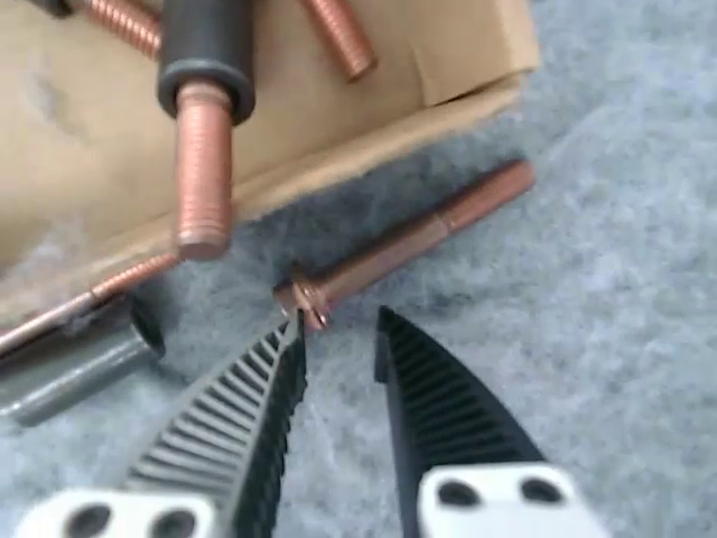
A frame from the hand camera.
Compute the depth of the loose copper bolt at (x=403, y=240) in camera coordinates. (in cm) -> Around 12.7 centimeters.
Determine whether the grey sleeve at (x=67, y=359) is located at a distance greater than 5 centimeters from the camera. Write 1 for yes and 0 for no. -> 1
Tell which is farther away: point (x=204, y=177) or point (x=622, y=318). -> Point (x=622, y=318).
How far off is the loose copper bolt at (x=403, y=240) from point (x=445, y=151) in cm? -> Around 2.6 centimeters.
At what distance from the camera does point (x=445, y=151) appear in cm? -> Around 13.1 centimeters.
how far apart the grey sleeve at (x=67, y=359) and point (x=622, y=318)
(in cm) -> Around 14.6 centimeters.
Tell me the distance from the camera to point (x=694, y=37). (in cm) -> Around 13.6 centimeters.
